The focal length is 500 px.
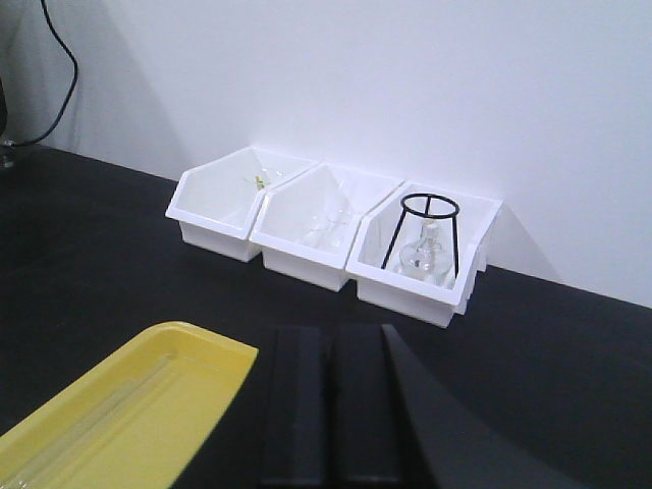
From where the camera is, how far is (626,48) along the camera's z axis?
644mm

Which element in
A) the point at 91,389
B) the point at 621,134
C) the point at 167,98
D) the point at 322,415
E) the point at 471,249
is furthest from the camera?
the point at 167,98

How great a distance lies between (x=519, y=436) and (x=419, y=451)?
1.664 ft

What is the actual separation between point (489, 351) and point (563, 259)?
0.244 meters

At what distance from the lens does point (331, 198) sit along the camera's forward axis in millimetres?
905

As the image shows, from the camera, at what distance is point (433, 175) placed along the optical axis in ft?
2.703

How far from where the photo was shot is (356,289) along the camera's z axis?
2.417ft

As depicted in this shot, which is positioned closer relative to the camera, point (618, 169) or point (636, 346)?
point (636, 346)

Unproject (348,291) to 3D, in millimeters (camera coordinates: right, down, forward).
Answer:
(36, 92, 732)

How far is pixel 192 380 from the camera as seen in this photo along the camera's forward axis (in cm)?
55.5

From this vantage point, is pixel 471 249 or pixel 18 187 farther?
pixel 18 187

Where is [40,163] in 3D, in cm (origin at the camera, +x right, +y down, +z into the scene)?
(-64.3, -14.9, 115.5)

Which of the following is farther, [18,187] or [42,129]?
[42,129]

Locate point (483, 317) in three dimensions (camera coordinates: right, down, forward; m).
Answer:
(0.219, 0.122, 0.695)

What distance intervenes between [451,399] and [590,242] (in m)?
0.758

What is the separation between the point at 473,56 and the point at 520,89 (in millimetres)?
81

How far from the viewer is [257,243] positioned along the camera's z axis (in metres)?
0.740

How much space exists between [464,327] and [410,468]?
627mm

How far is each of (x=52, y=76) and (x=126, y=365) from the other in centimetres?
88.3

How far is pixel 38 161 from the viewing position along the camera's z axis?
116.2cm

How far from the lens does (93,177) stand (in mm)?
1092

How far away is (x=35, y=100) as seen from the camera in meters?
1.213

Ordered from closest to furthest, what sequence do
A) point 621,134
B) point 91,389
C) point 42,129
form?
point 91,389 → point 621,134 → point 42,129
